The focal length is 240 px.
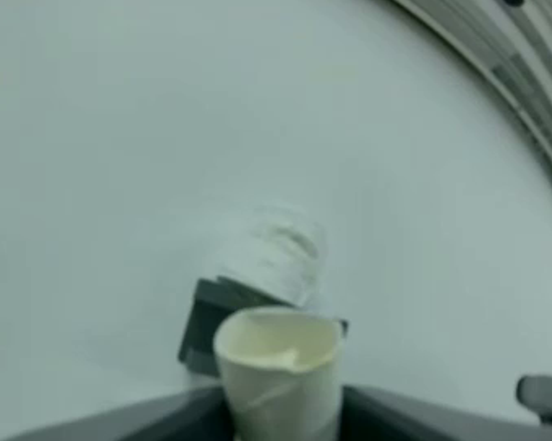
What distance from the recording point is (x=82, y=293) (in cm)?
25.6

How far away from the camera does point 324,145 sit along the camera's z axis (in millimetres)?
464

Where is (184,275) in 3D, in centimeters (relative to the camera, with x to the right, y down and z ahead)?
(-11.9, 7.0, 30.3)

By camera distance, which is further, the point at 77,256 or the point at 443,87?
the point at 443,87

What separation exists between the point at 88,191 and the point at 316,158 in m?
0.37

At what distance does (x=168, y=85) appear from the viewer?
16.36 inches

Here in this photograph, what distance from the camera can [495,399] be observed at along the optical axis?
1.327 ft

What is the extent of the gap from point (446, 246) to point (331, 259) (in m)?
0.31

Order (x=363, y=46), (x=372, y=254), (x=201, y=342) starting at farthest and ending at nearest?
(x=363, y=46), (x=372, y=254), (x=201, y=342)

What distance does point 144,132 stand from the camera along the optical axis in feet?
1.20

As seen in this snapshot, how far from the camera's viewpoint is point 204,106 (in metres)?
0.42

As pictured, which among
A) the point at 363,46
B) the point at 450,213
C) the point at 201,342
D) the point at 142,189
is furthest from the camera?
the point at 363,46

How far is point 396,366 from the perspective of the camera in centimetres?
34.8

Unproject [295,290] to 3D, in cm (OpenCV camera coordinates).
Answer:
(2.1, 7.4, 25.1)

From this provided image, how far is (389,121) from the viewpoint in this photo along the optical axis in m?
0.57

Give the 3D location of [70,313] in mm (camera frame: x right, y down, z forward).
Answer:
(-260, 105, 242)

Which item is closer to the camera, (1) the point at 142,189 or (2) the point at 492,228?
(1) the point at 142,189

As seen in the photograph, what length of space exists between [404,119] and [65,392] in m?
0.85

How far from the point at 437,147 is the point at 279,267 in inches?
24.25

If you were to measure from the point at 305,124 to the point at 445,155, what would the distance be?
16.88 inches

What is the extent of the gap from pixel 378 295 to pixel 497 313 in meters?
0.45

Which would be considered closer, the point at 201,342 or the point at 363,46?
the point at 201,342

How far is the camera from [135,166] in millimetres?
341
